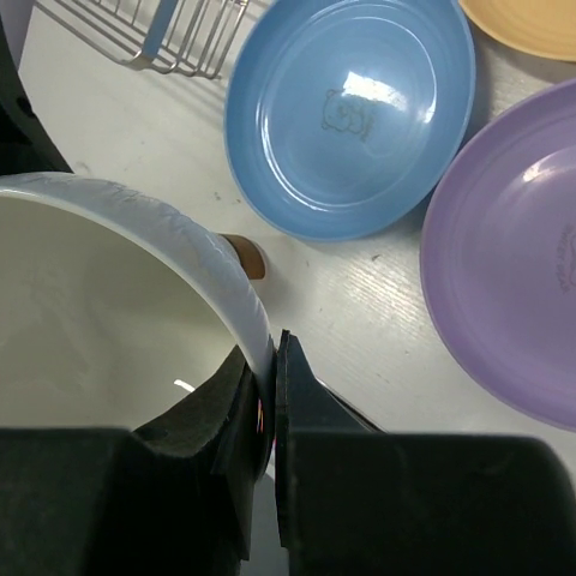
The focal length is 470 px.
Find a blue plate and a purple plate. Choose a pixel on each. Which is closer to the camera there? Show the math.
Blue plate: pixel (351, 99), depth ≈ 35.5 cm
Purple plate: pixel (543, 246), depth ≈ 29.1 cm
Depths: 29.1 < 35.5
Closer to the camera: purple plate
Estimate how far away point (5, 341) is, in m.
0.154
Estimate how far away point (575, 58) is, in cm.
26.0
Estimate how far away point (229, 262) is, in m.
0.121
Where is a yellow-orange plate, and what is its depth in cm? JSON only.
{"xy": [574, 30], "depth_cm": 27.4}
